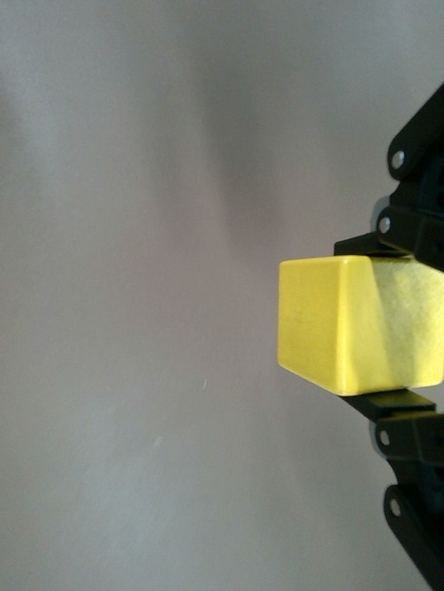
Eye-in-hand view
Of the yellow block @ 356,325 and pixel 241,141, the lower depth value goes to the yellow block @ 356,325.
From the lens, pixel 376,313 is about thirteen centimetres away.
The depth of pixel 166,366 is thirty-four centimetres.
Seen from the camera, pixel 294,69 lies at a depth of thirty-eight centimetres.
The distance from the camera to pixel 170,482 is thirty-four centimetres.
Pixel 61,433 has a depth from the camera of thirty-one centimetres.
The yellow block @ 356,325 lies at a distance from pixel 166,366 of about twenty-four centimetres.
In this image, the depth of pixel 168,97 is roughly thirty-five centimetres.
